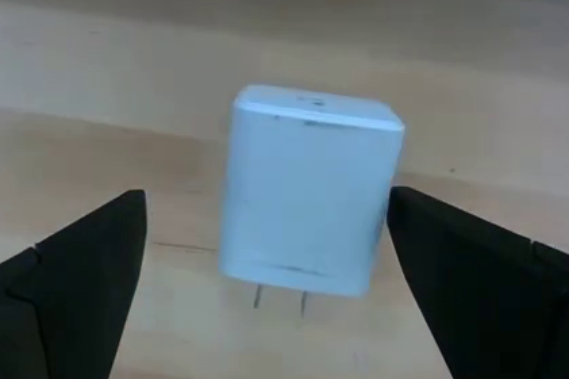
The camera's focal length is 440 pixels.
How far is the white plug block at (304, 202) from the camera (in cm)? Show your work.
Actual size ≈ 3.8 cm
Edge pixels: (224, 190), (385, 215)
Size in the image = √((385 − 224)² + (215 − 190)²) = 163 px
Distance from the camera = focal length × actual size ÷ size in the image = 440 × 3.8 ÷ 163 = 10.3 cm
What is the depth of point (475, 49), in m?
0.113
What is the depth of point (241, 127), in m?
0.099
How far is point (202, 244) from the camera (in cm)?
13.7
